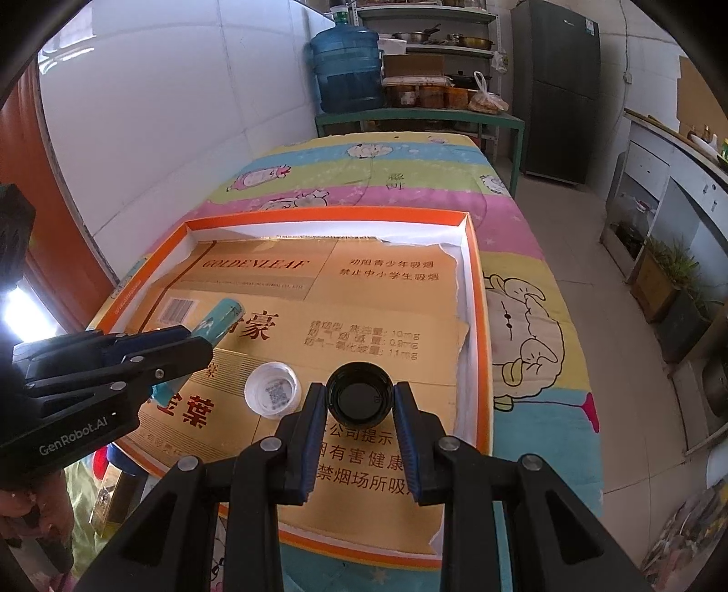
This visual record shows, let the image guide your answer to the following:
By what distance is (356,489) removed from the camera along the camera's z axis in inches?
4.47

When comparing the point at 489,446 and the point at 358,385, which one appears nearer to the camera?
the point at 489,446

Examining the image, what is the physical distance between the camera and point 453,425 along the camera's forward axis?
0.421 ft

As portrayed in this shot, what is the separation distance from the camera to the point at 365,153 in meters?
0.439

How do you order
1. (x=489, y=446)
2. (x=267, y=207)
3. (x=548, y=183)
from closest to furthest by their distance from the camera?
(x=489, y=446) < (x=267, y=207) < (x=548, y=183)

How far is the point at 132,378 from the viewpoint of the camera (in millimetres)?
86

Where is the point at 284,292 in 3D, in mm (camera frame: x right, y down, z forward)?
(-56, -19, 200)

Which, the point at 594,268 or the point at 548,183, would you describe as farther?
the point at 548,183

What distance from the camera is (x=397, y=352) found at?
15.8 cm

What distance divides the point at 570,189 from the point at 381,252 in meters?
2.208

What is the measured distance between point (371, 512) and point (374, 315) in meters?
0.115

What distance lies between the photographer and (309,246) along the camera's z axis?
0.244 metres

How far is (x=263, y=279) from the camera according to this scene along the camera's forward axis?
21.4cm

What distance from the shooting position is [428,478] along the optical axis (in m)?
0.068

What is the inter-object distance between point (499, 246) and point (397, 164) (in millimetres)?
244

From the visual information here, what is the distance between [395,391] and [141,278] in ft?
0.873

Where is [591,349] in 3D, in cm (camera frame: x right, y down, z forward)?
(77.3, 10.7, 69.7)

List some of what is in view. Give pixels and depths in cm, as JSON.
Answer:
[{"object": "round black plastic bottle cap", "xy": [360, 395], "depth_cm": 12.3}]
